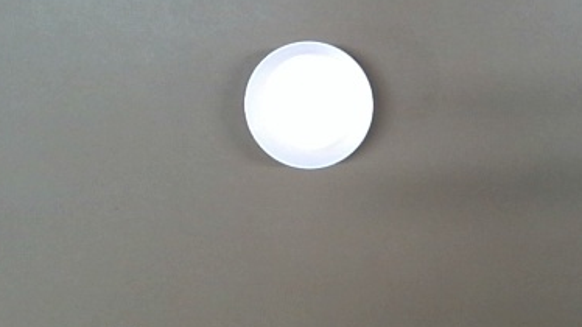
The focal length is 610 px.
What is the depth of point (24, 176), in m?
0.601
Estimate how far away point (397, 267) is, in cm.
62.9
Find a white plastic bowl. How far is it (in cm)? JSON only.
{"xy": [310, 97], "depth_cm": 59.7}
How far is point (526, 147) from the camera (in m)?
0.614
